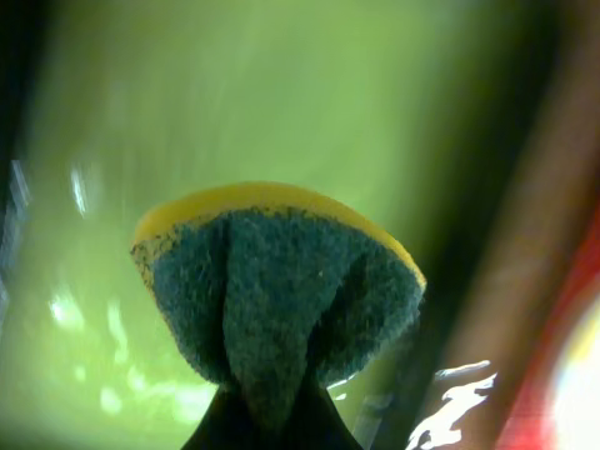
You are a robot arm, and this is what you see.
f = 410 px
Prompt: What distance is pixel (464,374) from the camera at? A rough figure will do. Answer in a sentence.
Response: Its depth is about 215 millimeters.

Prompt: What distance is pixel (136,34) from the camera at? A rough figure will do. Answer in a sentence.
Response: Its depth is about 162 millimeters.

Prompt: What distance is pixel (391,56) from the camera at? A rough figure will do. Answer in a sentence.
Response: Its depth is about 180 millimeters.

Prompt: What distance is pixel (119,186) from the camera at? A rough figure will do. Answer in a sentence.
Response: Its depth is about 170 millimeters.

Prompt: What distance is pixel (559,308) from the camera at? A rough figure will do. Answer in a sentence.
Response: Its depth is about 215 millimeters.

